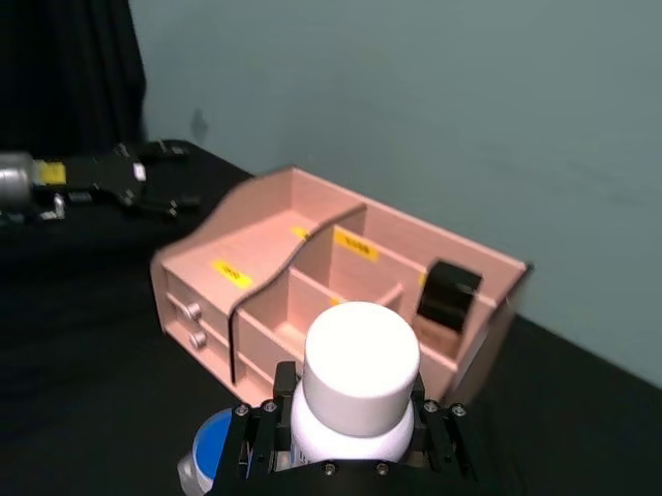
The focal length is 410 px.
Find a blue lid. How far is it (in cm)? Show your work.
Pixel: (210, 438)
Opposite edges: (201, 471), (217, 413)
Span in pixels = √((217 - 201)² + (471 - 413)²) = 60 px
Actual span ≈ 3.9 cm
Distance = focal length × actual span / span in pixels = 410 × 3.9 / 60 = 26.6 cm
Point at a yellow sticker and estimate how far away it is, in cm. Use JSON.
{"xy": [235, 276], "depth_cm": 37.4}
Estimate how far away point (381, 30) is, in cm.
51.5
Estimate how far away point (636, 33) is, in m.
0.350
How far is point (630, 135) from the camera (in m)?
0.376
